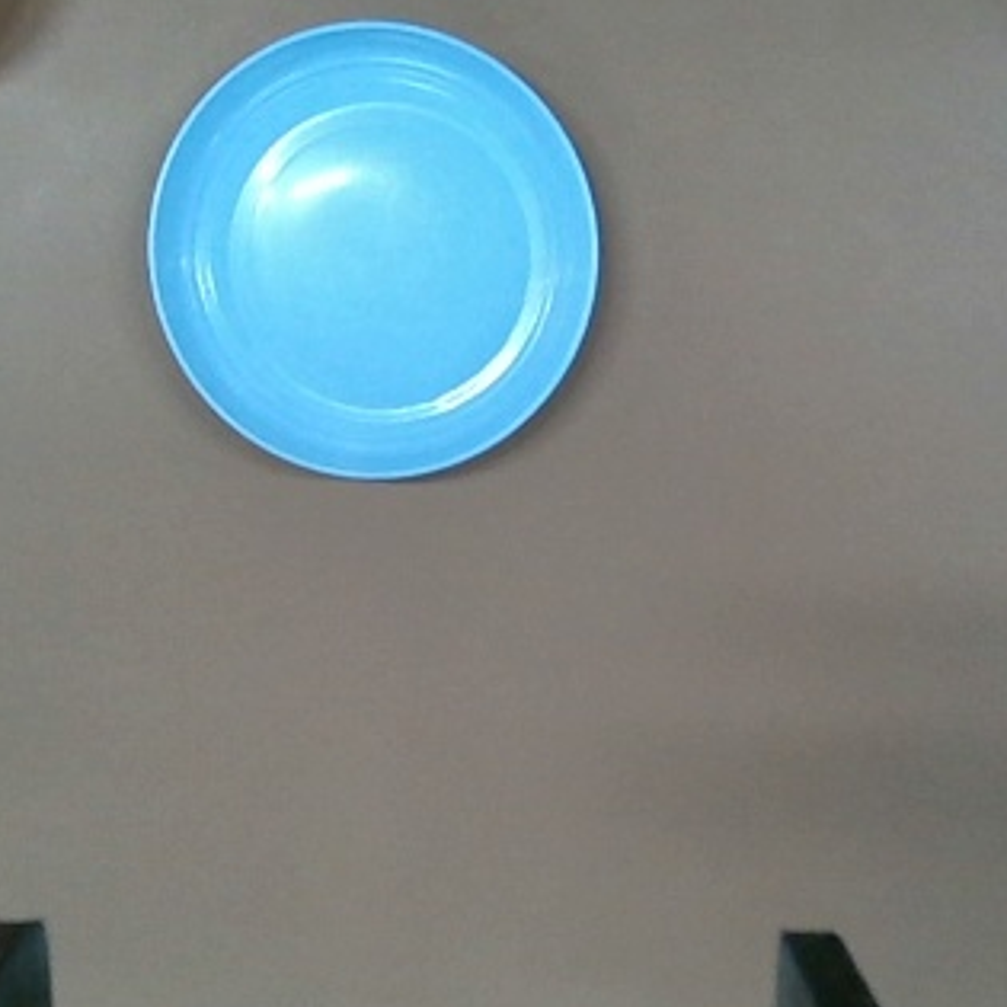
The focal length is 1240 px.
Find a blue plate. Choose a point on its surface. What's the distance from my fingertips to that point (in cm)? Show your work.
Where the fingertips would meet: at (425, 960), depth ≈ 16.4 cm
Blue plate: at (375, 225), depth ≈ 56.2 cm
Ahead = object depth − fingertip depth = 56.2 − 16.4 = 39.8 cm
Right of the fingertips ≈ -4.9 cm
Down from the fingertips ≈ -18.9 cm
Straight-line distance = √(ahead² + right² + down²) = √(39.8² + (-4.9)² + (-18.9)²) = 44.3 cm
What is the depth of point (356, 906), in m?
0.622
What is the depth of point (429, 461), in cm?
56.7
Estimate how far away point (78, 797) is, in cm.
61.3
